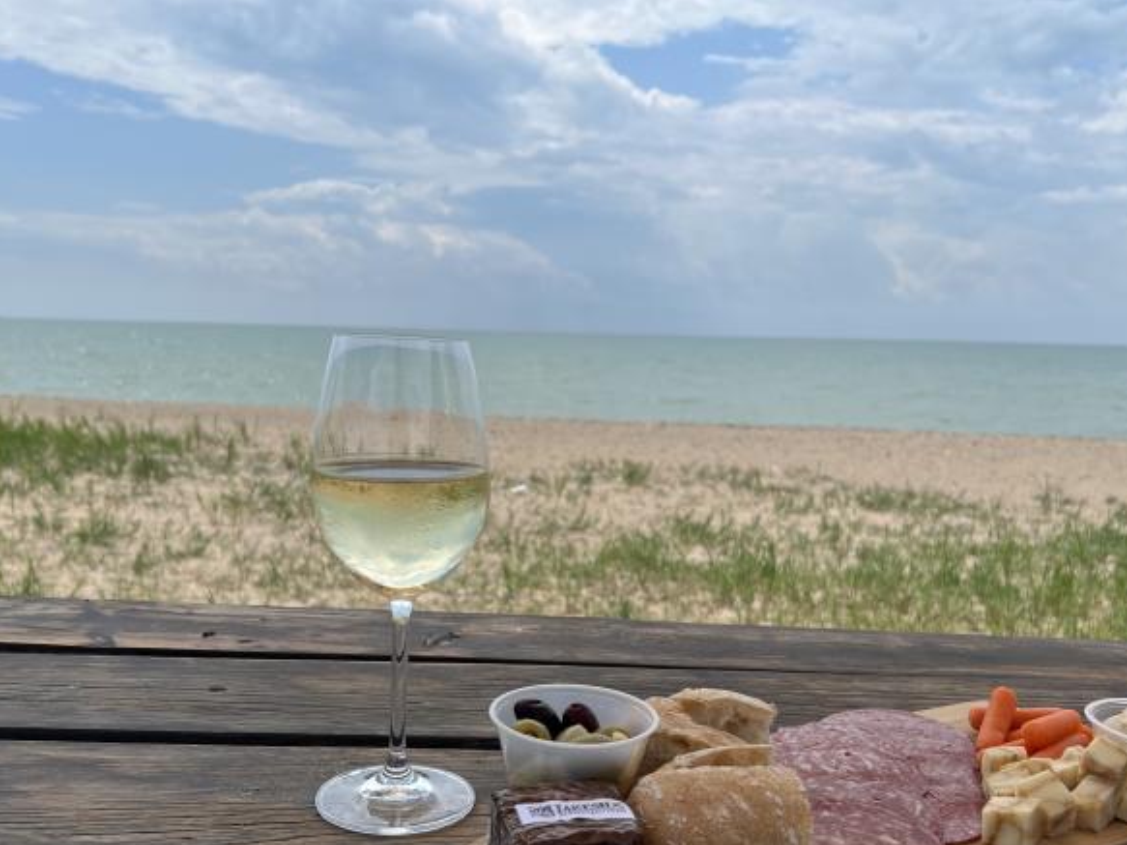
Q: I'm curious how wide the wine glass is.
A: ~0.069 m
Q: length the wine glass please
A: ~0.210 m
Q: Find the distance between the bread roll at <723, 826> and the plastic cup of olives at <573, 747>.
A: ~0.071 m
